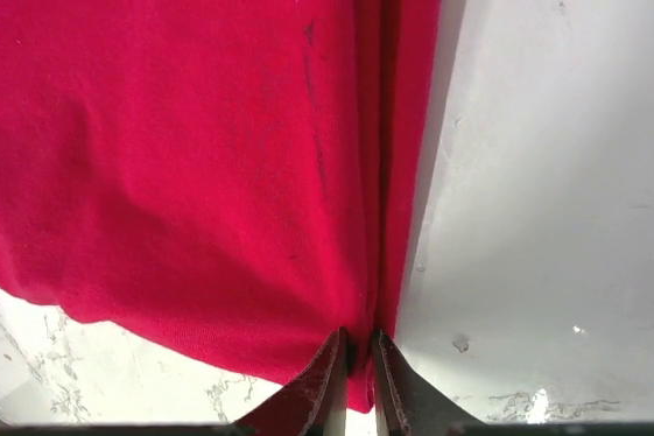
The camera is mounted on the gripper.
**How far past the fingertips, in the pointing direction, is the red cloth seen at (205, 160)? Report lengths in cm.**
4.3

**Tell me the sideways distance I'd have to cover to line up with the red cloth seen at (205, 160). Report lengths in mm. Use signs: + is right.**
-49

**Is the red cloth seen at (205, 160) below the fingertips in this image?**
no

